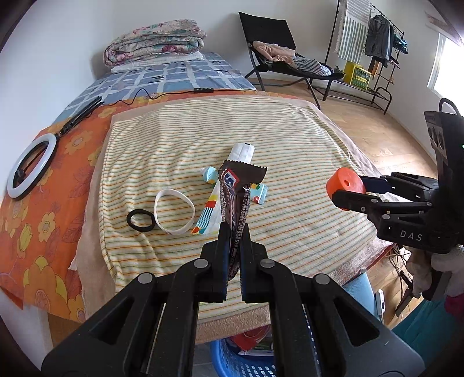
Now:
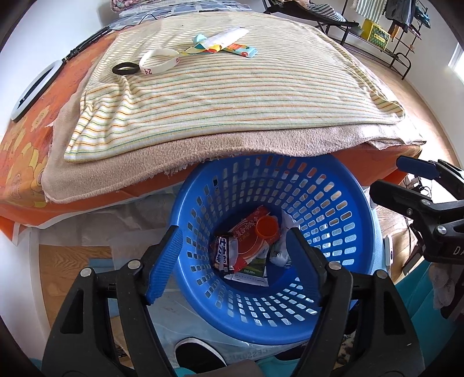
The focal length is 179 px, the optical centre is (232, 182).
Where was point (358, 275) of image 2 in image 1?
on the gripper
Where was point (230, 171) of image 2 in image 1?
hidden
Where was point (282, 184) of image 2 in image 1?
hidden
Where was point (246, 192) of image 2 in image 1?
hidden
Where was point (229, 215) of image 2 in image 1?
hidden
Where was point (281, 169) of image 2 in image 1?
hidden
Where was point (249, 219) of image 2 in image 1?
hidden
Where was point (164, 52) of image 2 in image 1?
[175, 194]
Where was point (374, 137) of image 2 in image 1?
[362, 262]
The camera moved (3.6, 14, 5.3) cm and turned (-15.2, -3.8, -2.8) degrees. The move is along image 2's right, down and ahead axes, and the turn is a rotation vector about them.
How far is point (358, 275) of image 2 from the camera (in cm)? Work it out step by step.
Match in image 1: it moves with the camera, so can't triangulate
Estimated depth ≈ 6.4 cm
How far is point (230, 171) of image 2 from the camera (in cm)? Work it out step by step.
Match in image 1: hidden, so can't triangulate
Estimated depth ≈ 25.0 cm
